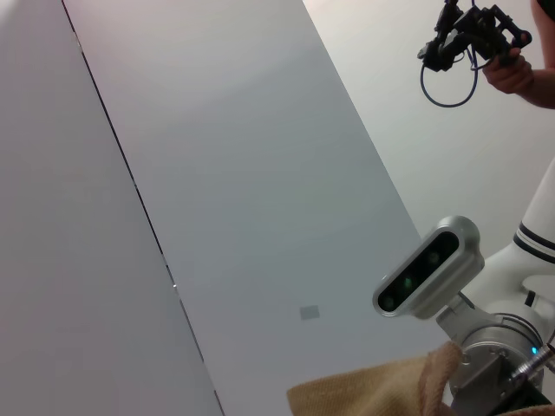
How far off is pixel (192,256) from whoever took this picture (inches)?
35.3 in

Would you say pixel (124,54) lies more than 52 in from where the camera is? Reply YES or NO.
NO

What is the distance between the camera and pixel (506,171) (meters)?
1.660 m

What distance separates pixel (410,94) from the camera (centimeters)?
175.1 cm

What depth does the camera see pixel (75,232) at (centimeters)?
72.5 cm

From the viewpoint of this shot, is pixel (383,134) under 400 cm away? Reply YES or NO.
YES

